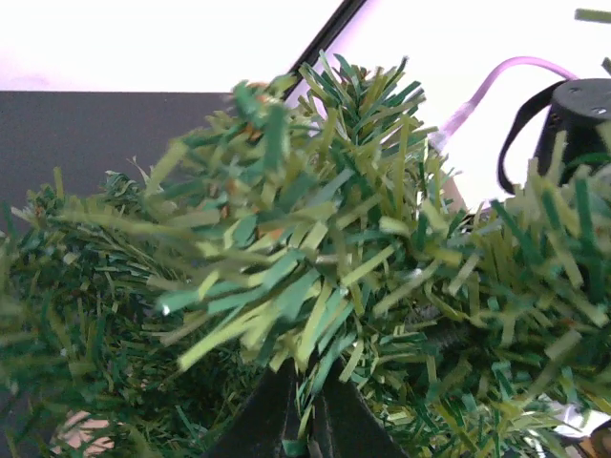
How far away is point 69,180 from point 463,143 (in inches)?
27.99

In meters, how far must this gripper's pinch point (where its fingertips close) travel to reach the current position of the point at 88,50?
0.522

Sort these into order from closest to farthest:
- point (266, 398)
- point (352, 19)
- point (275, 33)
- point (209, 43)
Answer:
point (266, 398) → point (209, 43) → point (275, 33) → point (352, 19)

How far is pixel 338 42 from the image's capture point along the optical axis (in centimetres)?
83.7

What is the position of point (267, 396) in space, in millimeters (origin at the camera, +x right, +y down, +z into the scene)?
(-7, 28, 64)

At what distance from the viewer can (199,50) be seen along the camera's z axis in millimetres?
599

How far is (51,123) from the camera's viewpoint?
43.8 cm

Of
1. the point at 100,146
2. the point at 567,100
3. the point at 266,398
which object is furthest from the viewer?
the point at 100,146

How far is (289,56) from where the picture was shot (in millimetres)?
818

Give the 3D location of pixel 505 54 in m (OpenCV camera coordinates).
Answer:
(0.376, -0.335, 0.704)

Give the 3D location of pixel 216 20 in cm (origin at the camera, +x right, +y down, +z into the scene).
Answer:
(-13.9, -32.2, 56.9)

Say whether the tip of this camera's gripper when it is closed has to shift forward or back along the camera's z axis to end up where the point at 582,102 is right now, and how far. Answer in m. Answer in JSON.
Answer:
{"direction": "forward", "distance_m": 0.118}

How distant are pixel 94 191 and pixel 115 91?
203 millimetres

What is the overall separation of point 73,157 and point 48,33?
135 mm

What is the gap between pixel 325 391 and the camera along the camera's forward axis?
6.6 centimetres

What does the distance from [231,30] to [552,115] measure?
0.538m

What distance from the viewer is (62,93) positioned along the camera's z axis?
47.5 cm

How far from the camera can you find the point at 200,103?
66.8 cm

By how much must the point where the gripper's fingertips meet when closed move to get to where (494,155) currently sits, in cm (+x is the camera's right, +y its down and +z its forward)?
(38.3, -19.0, 66.9)

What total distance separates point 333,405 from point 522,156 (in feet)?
2.668

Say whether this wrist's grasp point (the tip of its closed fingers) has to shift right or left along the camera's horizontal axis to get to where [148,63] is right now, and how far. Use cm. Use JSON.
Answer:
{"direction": "left", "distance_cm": 23.3}

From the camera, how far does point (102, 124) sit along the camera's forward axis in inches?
19.31

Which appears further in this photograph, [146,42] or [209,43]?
[209,43]

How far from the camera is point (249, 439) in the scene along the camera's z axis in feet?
0.171

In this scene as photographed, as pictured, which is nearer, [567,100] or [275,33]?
[567,100]

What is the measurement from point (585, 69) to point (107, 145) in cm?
78.8

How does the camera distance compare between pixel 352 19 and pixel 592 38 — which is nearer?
pixel 592 38
